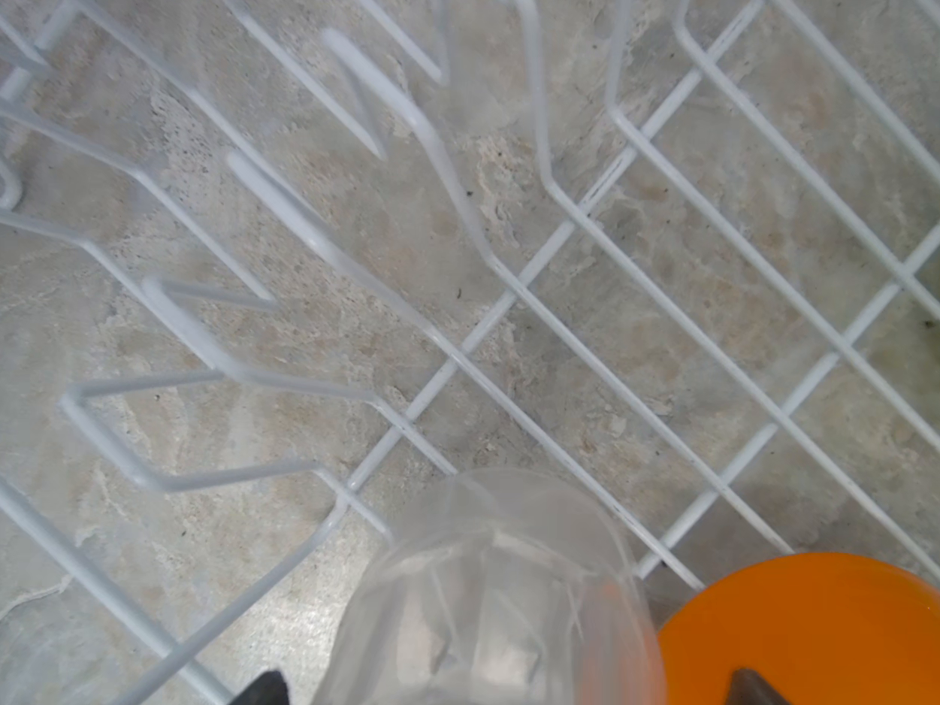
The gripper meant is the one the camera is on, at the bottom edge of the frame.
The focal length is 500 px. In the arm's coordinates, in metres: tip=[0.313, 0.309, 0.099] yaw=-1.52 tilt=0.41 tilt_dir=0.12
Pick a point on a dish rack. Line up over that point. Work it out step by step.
Dish rack: at (379, 113)
Where the gripper would land: (510, 551)
Error right in the picture ≈ -0.043 m
Error up in the picture ≈ 0.138 m
Picture right, in the arm's axes = (cos(yaw), sin(yaw)) = (cos(-1.52), sin(-1.52)) = (0.051, -0.999)
Picture up, in the arm's axes = (-sin(yaw), cos(yaw)) = (0.999, 0.051)
Move = error right × picture right + error up × picture up = -0.043 × (0.051, -0.999) + 0.138 × (0.999, 0.051) = (0.136, 0.050) m
Target = tip + move = (0.313, 0.309) + (0.136, 0.050) = (0.449, 0.359) m
Distance to move = √(0.136² + 0.050²) = 0.145 m
Lined up already (within 0.02 m)? 0.145 ≥ 0.02, so no
